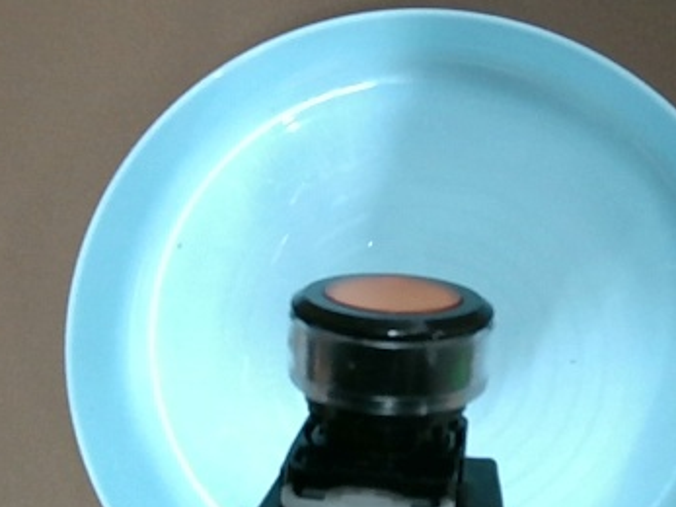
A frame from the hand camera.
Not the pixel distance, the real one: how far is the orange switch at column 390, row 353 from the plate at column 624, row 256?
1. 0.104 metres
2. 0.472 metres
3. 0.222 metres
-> 1. 0.104 metres
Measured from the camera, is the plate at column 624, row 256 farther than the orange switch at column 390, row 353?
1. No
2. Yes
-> 2. Yes
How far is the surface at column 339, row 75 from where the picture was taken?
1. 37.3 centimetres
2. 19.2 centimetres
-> 2. 19.2 centimetres
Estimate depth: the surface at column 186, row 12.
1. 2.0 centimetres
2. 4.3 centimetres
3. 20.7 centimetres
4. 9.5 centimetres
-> 3. 20.7 centimetres
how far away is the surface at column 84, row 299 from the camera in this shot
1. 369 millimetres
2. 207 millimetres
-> 2. 207 millimetres
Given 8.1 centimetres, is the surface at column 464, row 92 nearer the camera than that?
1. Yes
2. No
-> 2. No
